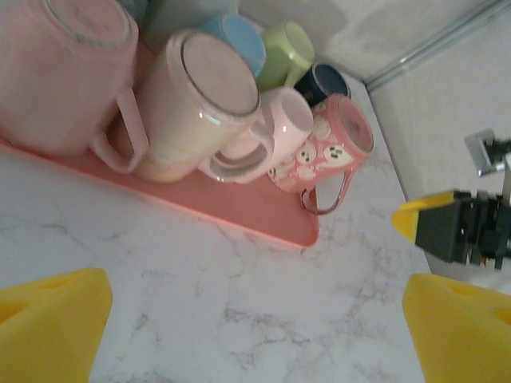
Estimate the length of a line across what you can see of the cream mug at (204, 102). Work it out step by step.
True span ~ 12.7 cm
Edge pixels: (204, 33), (204, 171)
Apparent span = 171 - 33 = 138 px
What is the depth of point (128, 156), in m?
0.254
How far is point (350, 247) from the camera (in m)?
0.490
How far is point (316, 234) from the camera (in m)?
0.419
